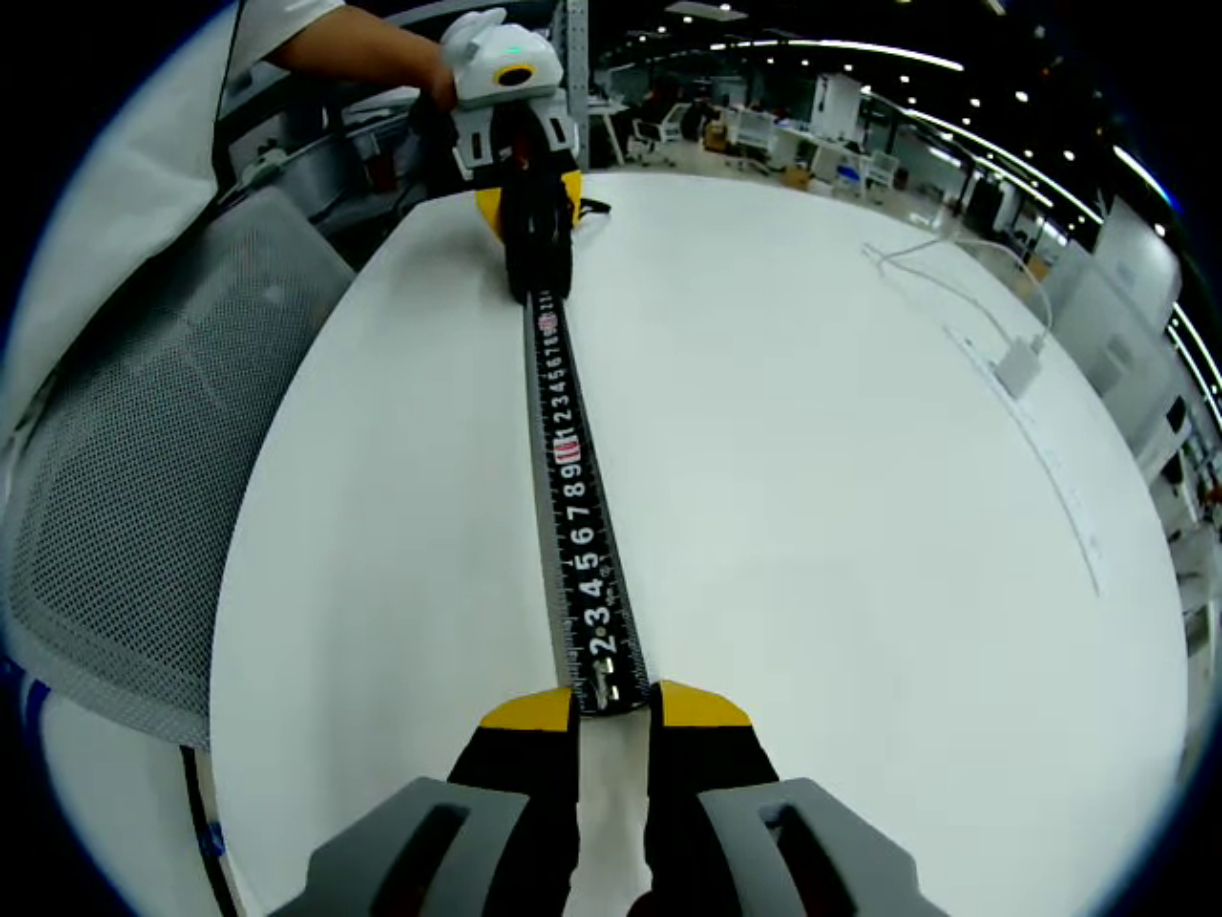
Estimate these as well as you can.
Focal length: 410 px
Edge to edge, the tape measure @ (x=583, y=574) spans 0.027m.
